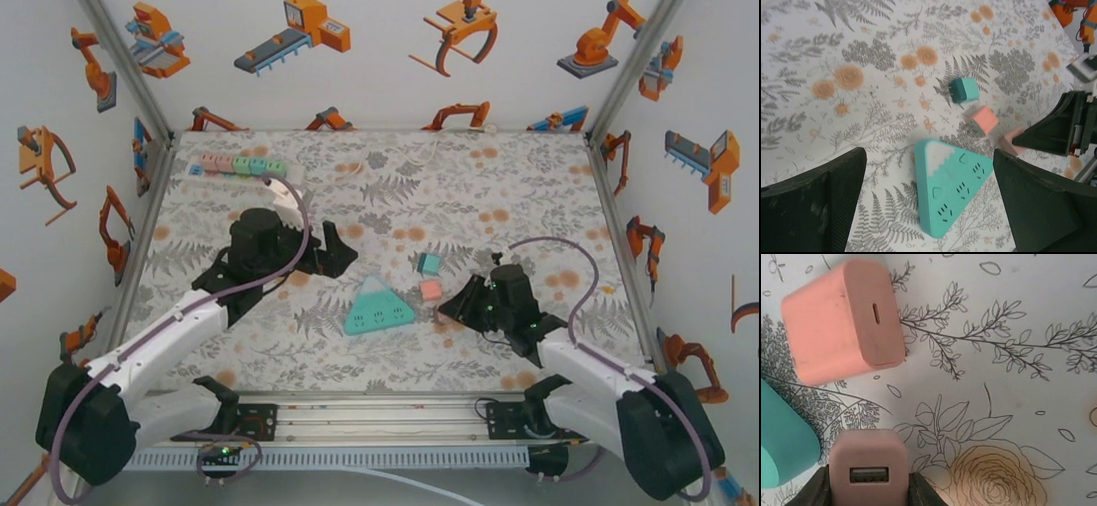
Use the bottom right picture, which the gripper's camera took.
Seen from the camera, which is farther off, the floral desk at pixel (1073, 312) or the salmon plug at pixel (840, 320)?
The salmon plug is farther.

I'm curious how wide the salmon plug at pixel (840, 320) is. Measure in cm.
I'd put it at 4.7 centimetres.

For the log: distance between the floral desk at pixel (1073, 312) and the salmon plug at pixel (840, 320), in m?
I'd say 0.078 metres.

